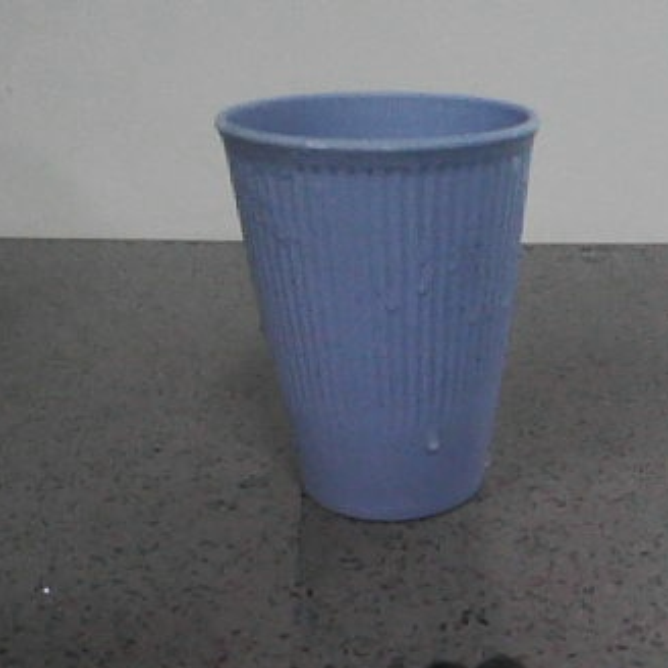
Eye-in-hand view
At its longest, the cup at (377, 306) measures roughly 12.1 cm.
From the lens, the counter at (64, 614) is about 24.6 cm away.
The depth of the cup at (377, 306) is 23.1 cm.
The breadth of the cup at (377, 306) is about 6.5 cm.
